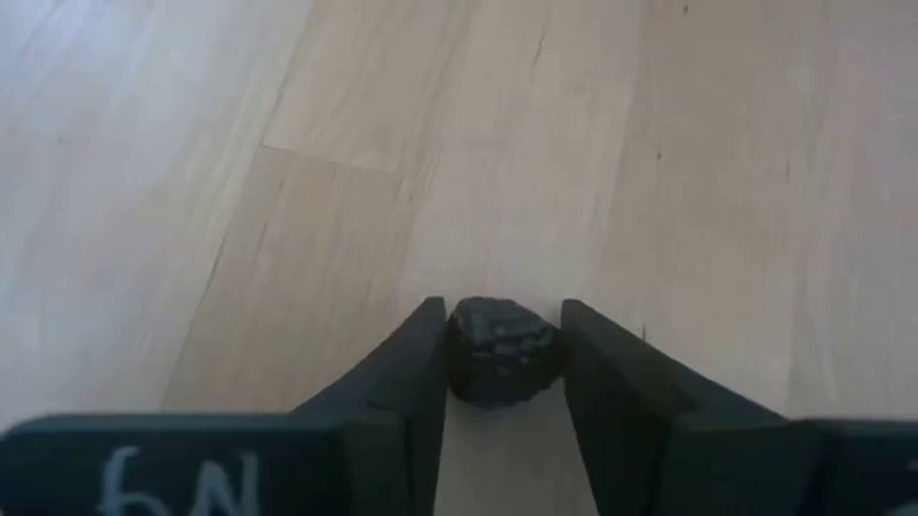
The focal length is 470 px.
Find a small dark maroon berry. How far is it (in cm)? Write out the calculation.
Position in the image: (501, 349)
Endpoints: (505, 300), (505, 404)
Size in the image = 404 - 300 = 104 px
True size: about 2.3 cm
Distance = focal length * true size / size in the image = 470 * 2.3 / 104 = 10.4 cm
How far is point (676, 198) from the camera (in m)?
0.13
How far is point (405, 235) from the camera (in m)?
0.13
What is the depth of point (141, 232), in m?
0.13
